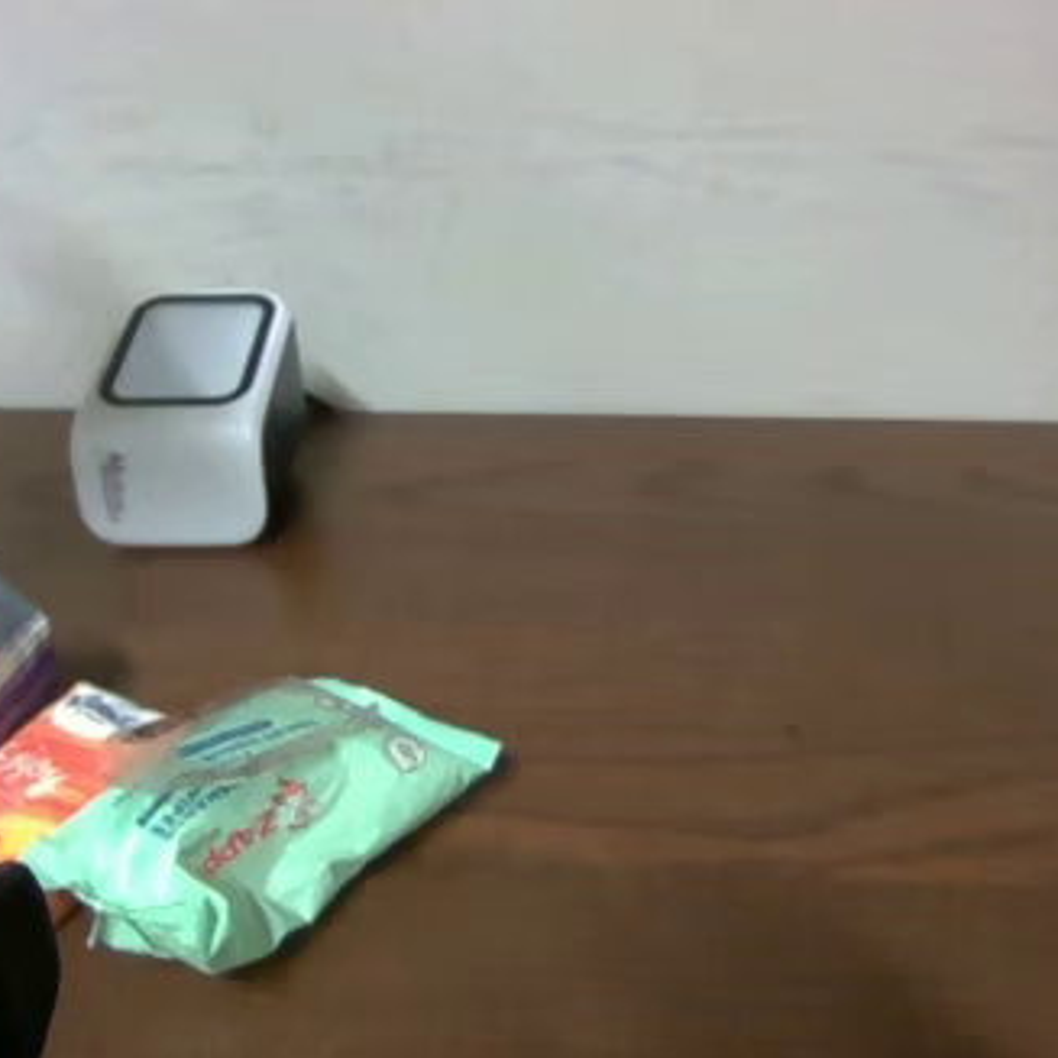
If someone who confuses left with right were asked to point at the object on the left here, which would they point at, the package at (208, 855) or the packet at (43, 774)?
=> the package
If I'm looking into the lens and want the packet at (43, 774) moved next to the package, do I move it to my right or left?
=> left
